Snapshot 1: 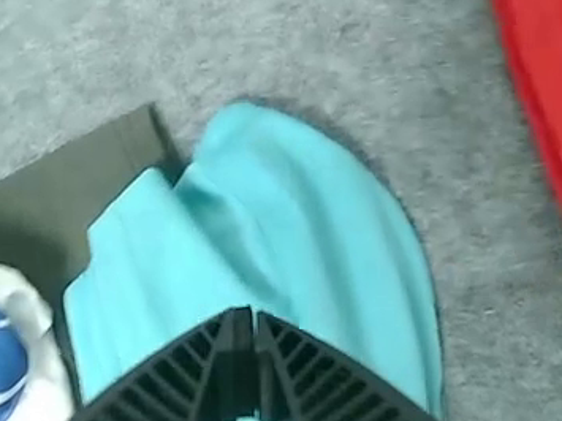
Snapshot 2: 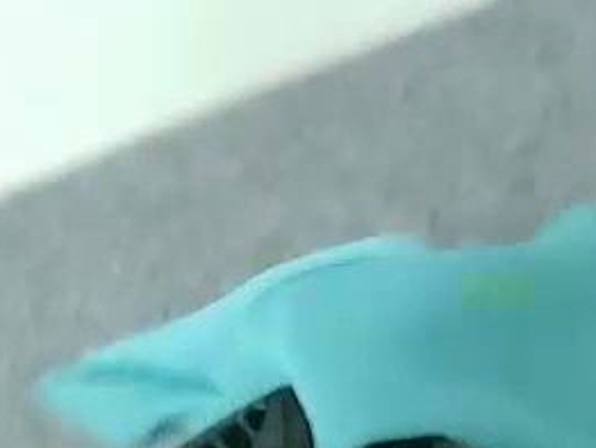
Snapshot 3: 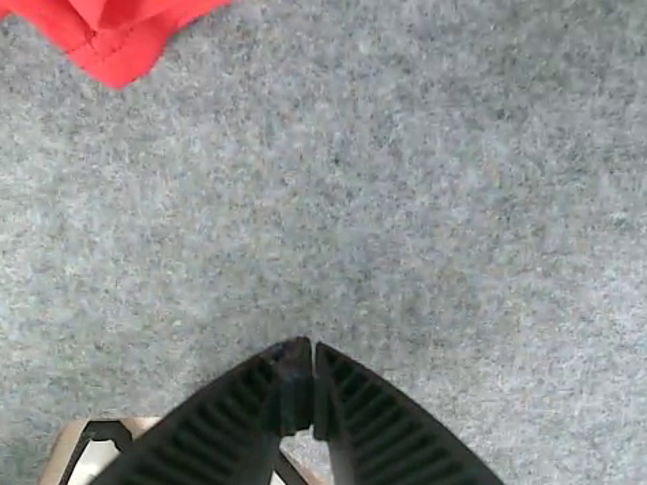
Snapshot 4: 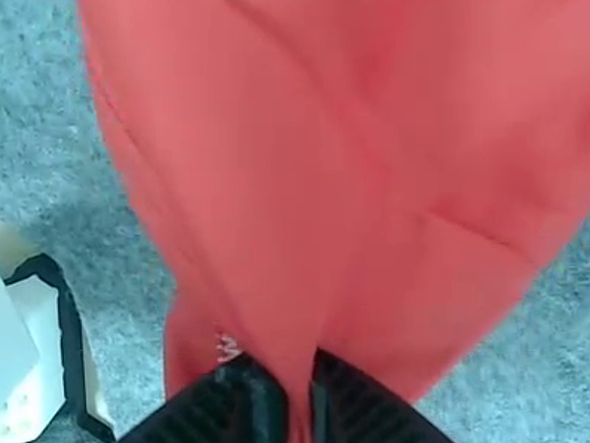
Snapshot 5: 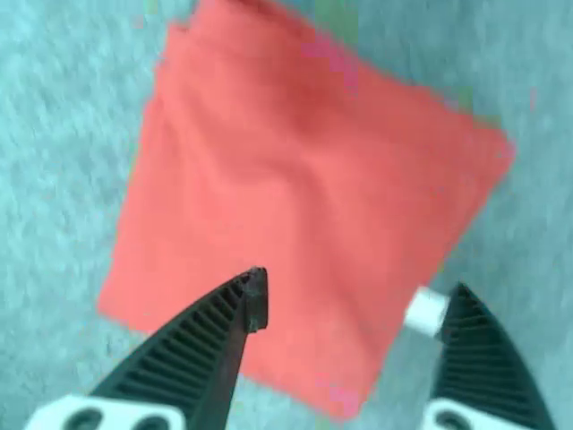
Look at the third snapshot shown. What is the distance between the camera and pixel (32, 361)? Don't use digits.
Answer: twenty-five centimetres
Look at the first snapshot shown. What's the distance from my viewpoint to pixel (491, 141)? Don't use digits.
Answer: twenty-eight centimetres
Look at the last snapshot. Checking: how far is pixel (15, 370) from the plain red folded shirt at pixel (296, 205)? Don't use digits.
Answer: twenty-two centimetres
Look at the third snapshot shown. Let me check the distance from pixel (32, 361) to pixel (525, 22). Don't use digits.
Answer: twenty-two centimetres
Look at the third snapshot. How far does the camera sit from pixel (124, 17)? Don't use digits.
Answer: seventeen centimetres
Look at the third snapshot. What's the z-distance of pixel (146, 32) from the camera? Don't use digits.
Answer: eighteen centimetres
